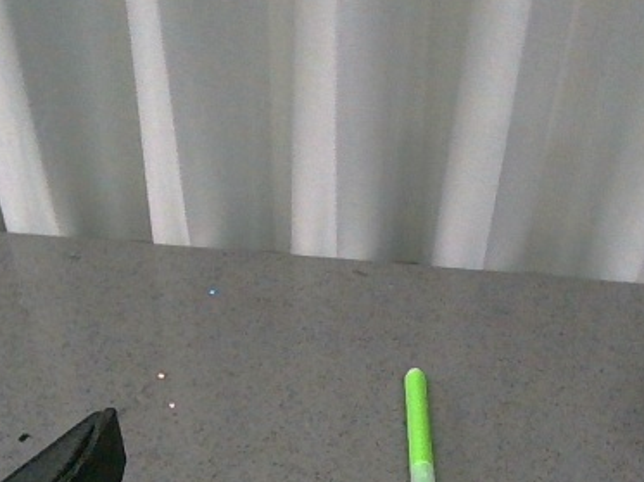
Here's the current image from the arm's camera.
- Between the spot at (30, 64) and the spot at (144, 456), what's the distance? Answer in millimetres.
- About 382 millimetres.
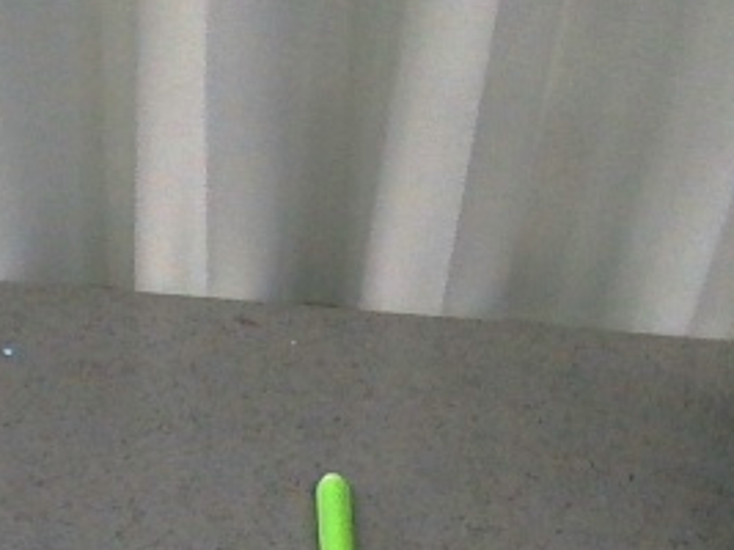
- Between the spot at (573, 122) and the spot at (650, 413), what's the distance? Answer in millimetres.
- About 177 millimetres.
